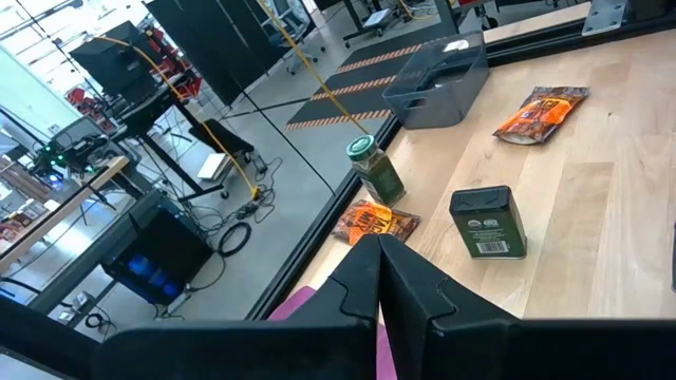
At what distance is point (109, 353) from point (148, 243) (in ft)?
8.291

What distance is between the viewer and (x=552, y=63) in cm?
58.3

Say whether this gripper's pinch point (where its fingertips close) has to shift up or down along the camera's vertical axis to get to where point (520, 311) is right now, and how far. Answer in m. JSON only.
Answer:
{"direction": "down", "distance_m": 0.094}

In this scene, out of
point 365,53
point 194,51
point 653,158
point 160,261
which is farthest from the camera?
point 194,51

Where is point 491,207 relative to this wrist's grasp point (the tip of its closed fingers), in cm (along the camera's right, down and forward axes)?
(13.4, -0.5, 21.6)

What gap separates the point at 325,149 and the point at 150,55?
5.136 feet

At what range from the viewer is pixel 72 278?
2.127 meters

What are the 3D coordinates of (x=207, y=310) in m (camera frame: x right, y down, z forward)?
(-0.810, 0.715, 2.070)

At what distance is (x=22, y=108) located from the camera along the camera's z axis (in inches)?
132.76

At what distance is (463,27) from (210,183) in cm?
263.1

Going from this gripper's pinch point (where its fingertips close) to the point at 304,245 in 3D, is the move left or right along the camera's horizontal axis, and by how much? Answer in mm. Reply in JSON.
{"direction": "left", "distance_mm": 67}

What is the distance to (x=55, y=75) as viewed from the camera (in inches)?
141.81

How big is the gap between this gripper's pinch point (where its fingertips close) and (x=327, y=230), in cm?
44.9

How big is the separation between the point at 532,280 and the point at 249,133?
162.16 inches

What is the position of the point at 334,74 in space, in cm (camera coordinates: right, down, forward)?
(-8.0, -144.0, 414.6)

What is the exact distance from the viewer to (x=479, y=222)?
1.127 feet

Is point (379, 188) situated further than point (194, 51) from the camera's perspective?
No

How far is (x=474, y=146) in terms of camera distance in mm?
532

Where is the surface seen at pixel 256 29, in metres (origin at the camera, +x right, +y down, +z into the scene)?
(-1.349, -2.614, 5.422)

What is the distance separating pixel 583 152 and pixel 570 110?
0.088m

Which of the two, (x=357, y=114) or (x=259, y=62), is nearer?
(x=357, y=114)

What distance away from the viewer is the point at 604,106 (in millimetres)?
456

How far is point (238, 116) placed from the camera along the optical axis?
5.014 meters

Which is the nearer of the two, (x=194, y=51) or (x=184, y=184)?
(x=184, y=184)

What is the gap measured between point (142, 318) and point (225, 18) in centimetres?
444.7

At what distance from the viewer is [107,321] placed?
256.0 cm

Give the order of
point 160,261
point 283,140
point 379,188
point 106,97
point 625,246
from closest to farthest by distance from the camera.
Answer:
point 625,246
point 379,188
point 160,261
point 106,97
point 283,140
